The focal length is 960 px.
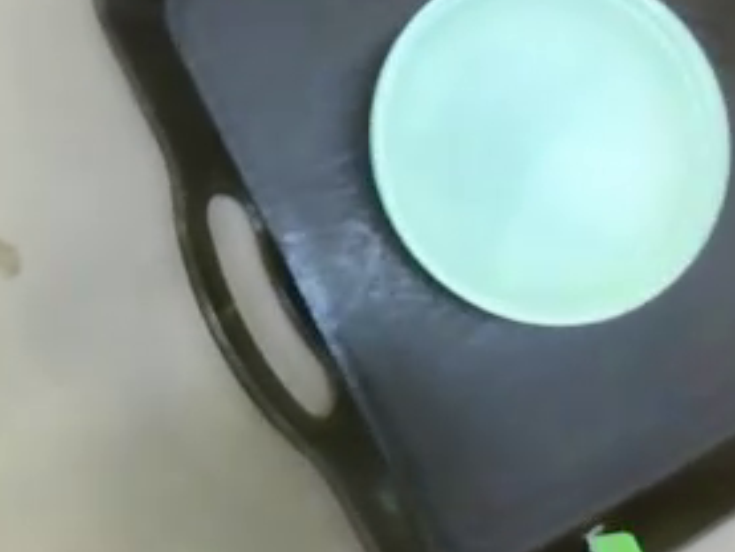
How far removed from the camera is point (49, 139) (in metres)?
0.333

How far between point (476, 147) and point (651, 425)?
0.133 m

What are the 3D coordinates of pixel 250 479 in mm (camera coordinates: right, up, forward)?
(-41, -73, 341)

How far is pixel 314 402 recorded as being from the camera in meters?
0.336

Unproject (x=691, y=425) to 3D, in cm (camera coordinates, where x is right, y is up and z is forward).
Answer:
(12.4, -5.7, 35.3)

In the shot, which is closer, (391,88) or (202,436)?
(391,88)

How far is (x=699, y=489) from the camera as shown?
1.129 ft

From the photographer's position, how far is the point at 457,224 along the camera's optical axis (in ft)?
0.966

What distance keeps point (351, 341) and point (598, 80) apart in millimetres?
124

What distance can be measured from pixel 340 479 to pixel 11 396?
4.83 inches

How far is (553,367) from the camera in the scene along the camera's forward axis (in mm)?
347

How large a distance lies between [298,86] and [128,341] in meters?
0.110

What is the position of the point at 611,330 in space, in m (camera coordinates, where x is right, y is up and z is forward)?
(0.091, -0.020, 0.349)

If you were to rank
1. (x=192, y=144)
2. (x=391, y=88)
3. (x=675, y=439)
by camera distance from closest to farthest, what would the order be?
(x=391, y=88), (x=192, y=144), (x=675, y=439)

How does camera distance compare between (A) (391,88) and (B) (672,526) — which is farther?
(B) (672,526)

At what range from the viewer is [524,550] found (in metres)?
0.347

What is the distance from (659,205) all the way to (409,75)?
0.293ft

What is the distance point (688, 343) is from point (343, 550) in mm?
150

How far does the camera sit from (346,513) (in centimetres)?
31.9

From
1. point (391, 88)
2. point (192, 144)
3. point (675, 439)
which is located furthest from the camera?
point (675, 439)

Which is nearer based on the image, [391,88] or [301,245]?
[391,88]

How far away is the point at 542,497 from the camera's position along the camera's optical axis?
0.348 m

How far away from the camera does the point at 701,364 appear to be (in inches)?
13.89
